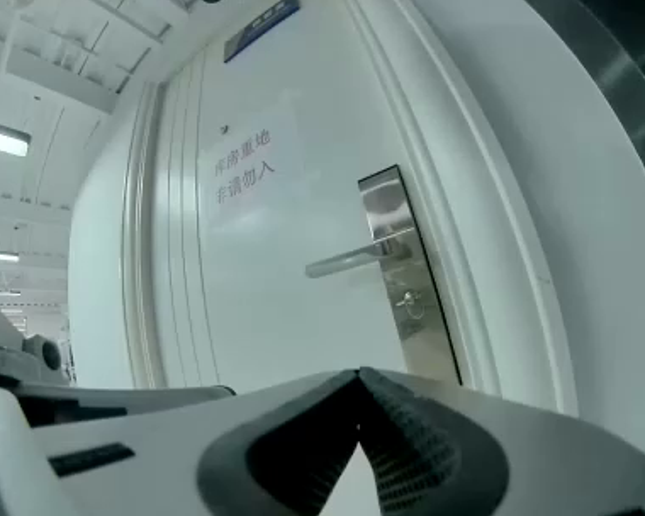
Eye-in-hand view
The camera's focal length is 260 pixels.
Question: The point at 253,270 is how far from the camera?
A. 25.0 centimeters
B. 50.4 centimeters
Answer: B. 50.4 centimeters

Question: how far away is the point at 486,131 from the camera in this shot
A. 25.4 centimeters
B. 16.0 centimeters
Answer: A. 25.4 centimeters

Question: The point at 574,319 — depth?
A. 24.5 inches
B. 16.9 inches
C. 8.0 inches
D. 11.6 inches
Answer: C. 8.0 inches

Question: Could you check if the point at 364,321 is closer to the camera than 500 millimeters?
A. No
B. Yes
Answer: B. Yes

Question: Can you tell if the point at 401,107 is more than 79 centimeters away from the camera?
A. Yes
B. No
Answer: B. No

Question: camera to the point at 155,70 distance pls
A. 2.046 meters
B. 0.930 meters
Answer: B. 0.930 meters

